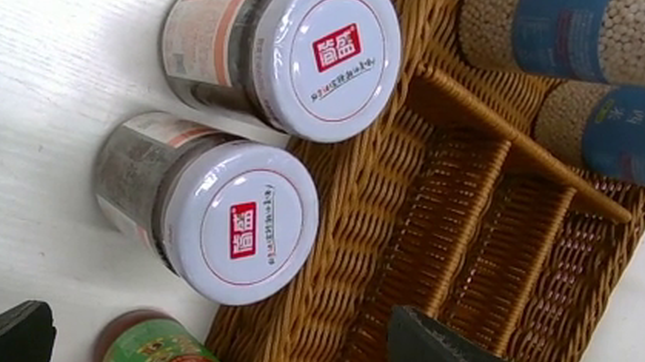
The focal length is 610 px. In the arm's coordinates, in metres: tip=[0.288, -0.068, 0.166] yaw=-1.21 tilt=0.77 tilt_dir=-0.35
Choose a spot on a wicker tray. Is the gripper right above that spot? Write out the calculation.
Wicker tray: pixel (453, 221)
Going straight down, the gripper lands at: (44, 194)
Error right in the picture ≈ 0.219 m
Error up in the picture ≈ -0.032 m
Picture right, in the arm's axes = (cos(yaw), sin(yaw)) = (cos(-1.21), sin(-1.21)) = (0.353, -0.936)
Picture up, in the arm's axes = (-sin(yaw), cos(yaw)) = (0.936, 0.353)
Move = error right * picture right + error up * picture up = 0.219 * (0.353, -0.936) + (-0.032) * (0.936, 0.353) = (0.047, -0.216) m
Target = tip + move = (0.288, -0.068) + (0.047, -0.216) = (0.335, -0.284) m
Distance to move = sqrt(0.047^2 + (-0.216)^2) = 0.221 m
Lined up (within 0.02 m)? 0.221 >= 0.02, so no
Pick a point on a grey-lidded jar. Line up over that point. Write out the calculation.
Grey-lidded jar: pixel (291, 51)
Going straight down, the gripper lands at: (44, 194)
Error right in the picture ≈ 0.063 m
Error up in the picture ≈ 0.063 m
Picture right, in the arm's axes = (cos(yaw), sin(yaw)) = (cos(-1.21), sin(-1.21)) = (0.353, -0.936)
Picture up, in the arm's axes = (-sin(yaw), cos(yaw)) = (0.936, 0.353)
Move = error right * picture right + error up * picture up = 0.063 * (0.353, -0.936) + 0.063 * (0.936, 0.353) = (0.081, -0.037) m
Target = tip + move = (0.288, -0.068) + (0.081, -0.037) = (0.369, -0.105) m
Distance to move = sqrt(0.081^2 + (-0.037)^2) = 0.089 m
Lined up to begin with (within 0.02 m)? 0.089 >= 0.02, so no
